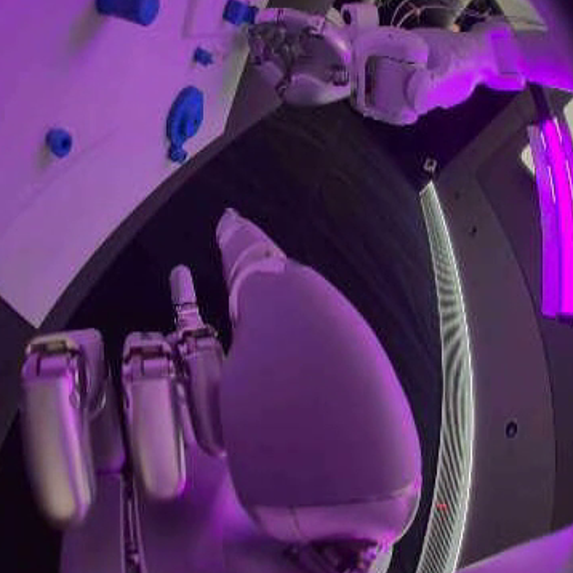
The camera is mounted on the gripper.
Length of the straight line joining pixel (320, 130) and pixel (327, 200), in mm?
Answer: around 580 mm
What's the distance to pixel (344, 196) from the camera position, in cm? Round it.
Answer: around 125 cm
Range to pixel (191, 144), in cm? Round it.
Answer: around 28 cm
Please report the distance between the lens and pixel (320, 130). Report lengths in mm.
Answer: around 1401 mm
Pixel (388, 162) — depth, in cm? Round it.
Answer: around 193 cm
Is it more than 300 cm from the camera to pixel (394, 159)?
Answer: no
